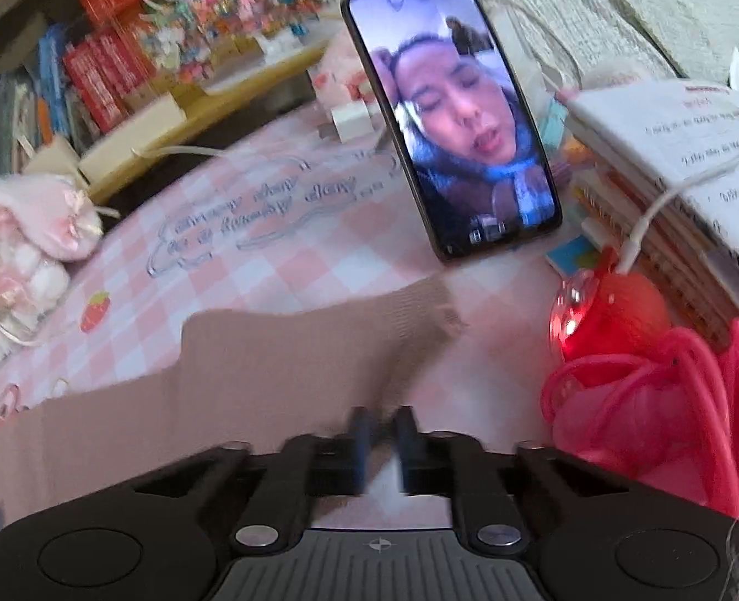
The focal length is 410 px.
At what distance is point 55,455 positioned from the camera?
0.203 meters

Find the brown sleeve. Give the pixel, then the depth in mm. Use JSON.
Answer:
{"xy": [292, 348], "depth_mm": 202}

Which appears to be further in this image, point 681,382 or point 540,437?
point 540,437

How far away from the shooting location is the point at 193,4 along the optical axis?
0.311 metres

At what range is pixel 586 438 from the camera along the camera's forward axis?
0.363ft

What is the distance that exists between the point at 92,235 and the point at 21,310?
0.342 feet

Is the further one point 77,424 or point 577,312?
point 77,424

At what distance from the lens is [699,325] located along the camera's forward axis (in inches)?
5.42

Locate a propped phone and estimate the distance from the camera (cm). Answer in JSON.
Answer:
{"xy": [452, 116], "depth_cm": 19.7}

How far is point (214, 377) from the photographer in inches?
7.94

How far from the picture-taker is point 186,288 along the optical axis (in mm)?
271

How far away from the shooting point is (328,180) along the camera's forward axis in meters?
0.298

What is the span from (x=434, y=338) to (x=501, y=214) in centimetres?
7.6

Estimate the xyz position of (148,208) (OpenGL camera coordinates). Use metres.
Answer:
(-0.221, 0.094, -0.364)

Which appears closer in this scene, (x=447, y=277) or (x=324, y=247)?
(x=447, y=277)

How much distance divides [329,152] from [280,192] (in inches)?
2.13

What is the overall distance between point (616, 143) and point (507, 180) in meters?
0.063

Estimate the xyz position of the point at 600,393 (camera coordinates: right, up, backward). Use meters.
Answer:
(0.075, -0.029, -0.116)

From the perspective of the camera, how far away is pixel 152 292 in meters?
0.280
